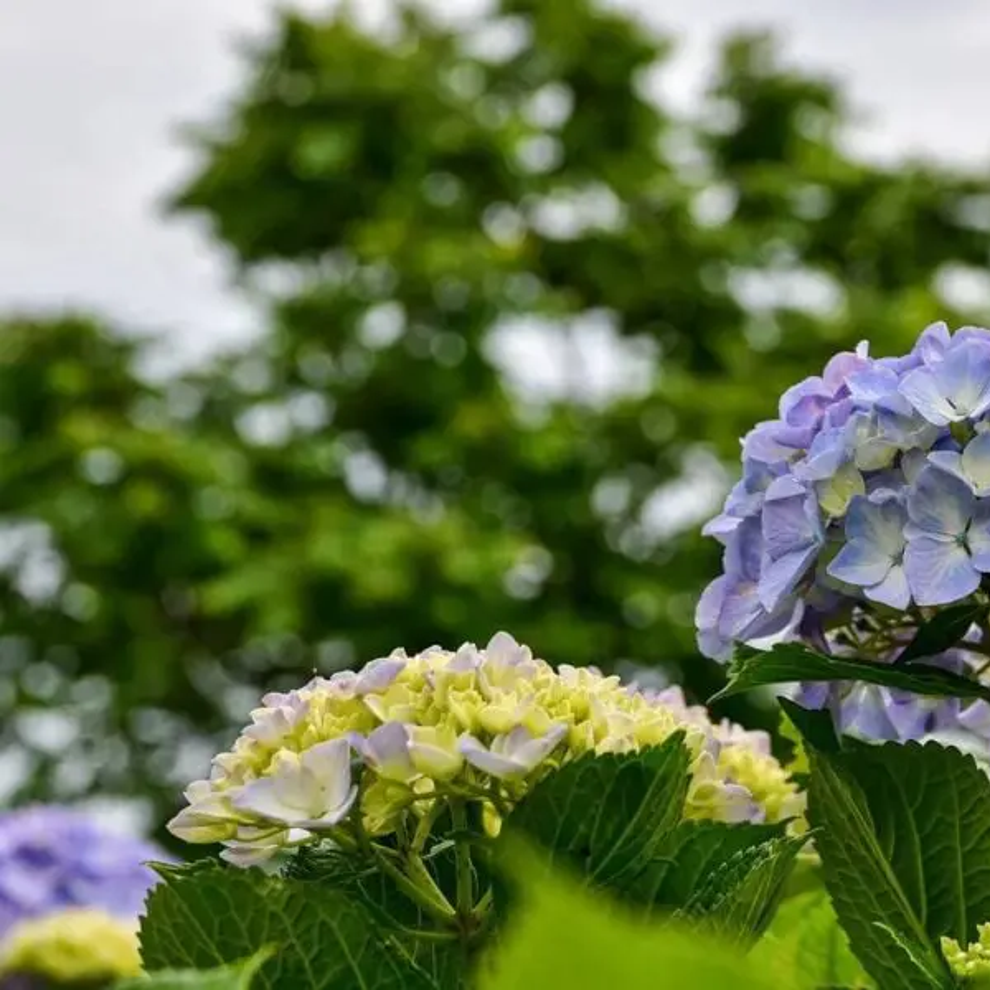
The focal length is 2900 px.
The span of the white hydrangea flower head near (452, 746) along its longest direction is 0.131 m.
